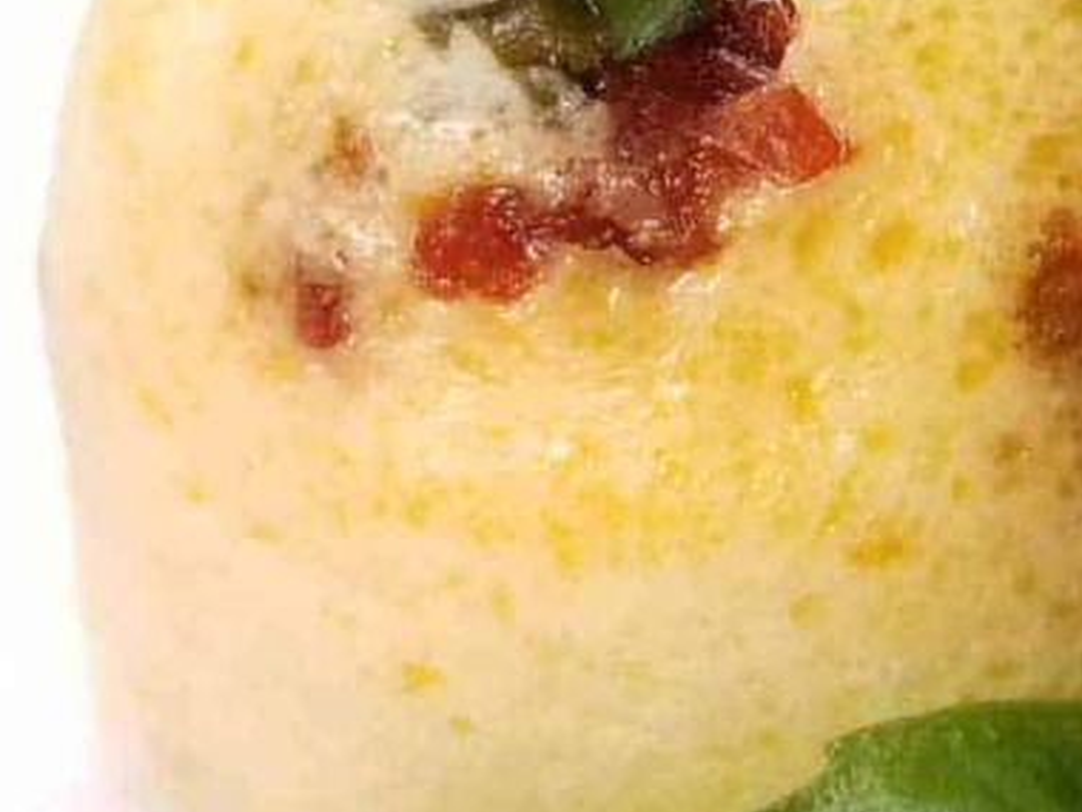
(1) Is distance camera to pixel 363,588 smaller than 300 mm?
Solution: yes
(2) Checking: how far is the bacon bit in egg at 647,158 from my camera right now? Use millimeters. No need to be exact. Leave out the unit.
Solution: 172
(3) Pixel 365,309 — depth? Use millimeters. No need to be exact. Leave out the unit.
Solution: 174
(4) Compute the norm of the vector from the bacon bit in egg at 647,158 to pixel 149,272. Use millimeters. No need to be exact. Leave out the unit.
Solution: 21
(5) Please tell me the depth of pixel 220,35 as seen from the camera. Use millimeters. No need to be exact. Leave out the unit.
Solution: 182
